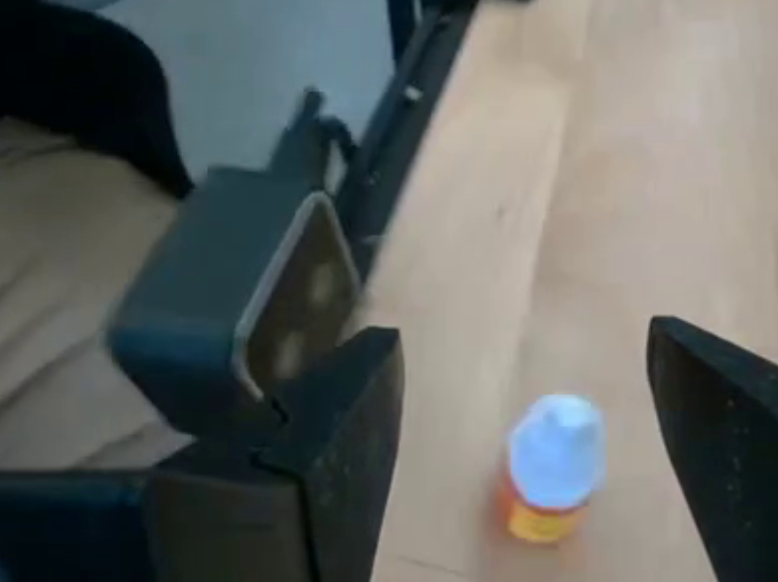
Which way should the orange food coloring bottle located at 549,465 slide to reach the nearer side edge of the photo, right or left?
right
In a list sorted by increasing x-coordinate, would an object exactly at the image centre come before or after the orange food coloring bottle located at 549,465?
before
